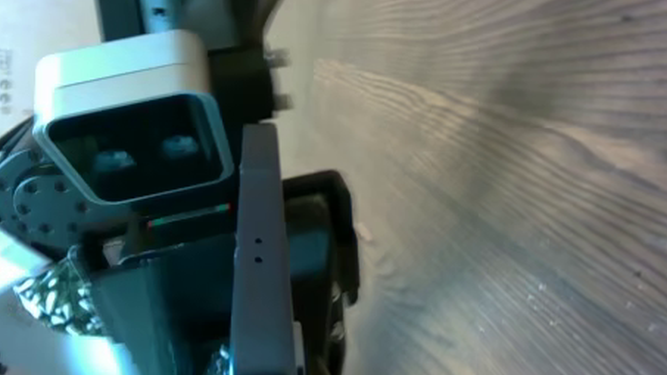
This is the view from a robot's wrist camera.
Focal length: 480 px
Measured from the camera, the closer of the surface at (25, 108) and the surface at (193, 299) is the surface at (193, 299).
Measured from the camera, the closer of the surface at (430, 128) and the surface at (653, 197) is the surface at (653, 197).
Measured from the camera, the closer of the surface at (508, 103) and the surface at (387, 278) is the surface at (508, 103).
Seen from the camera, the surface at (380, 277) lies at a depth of 463 mm.
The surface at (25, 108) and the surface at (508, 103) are 734 mm apart.
